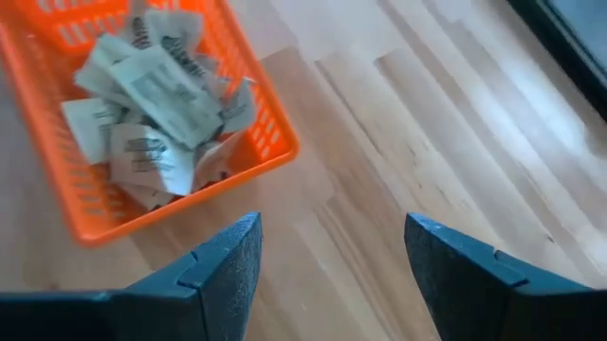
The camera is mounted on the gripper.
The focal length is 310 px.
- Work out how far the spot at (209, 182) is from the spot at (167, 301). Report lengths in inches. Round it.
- About 6 in.
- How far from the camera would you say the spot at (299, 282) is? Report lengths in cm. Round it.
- About 20 cm.
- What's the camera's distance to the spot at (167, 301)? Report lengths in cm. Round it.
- About 5 cm.
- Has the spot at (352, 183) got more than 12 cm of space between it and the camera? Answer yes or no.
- Yes.
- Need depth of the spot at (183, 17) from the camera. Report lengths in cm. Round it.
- About 20 cm.
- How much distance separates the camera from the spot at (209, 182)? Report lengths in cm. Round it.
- About 19 cm.
